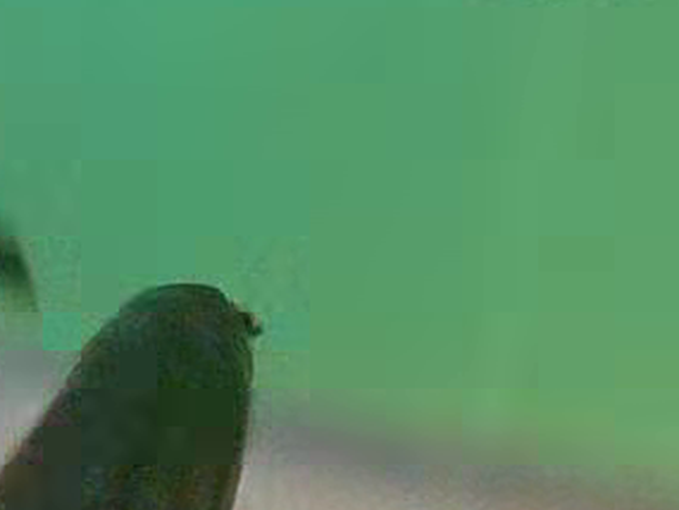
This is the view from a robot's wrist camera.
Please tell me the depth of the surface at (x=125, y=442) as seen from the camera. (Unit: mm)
70 millimeters.
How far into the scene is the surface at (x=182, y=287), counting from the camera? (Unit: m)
It's 0.099 meters away.
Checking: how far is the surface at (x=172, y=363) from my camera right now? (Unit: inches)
It's 3.2 inches away.
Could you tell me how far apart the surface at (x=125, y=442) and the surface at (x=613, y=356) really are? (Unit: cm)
I get 12.9 centimeters.
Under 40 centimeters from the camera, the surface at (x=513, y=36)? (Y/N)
Y
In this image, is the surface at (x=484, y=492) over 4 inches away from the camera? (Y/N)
Y
